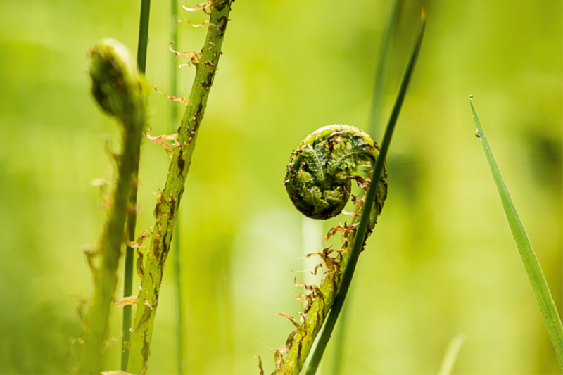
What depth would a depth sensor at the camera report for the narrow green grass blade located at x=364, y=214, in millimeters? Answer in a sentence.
Seen from the camera, the narrow green grass blade located at x=364, y=214 lies at a depth of 141 mm.
